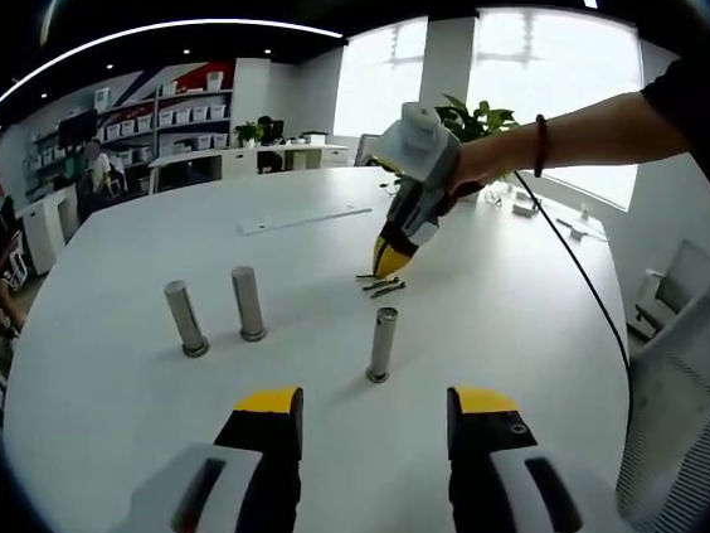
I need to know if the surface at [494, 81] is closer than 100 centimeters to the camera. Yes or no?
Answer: no
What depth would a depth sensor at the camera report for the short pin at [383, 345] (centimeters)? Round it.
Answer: 18 centimeters
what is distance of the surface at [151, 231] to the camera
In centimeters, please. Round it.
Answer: 42 centimeters
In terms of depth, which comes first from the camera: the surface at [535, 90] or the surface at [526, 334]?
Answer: the surface at [526, 334]
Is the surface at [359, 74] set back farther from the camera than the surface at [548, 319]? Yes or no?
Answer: yes
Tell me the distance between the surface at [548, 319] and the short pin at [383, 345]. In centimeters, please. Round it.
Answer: 25 centimeters
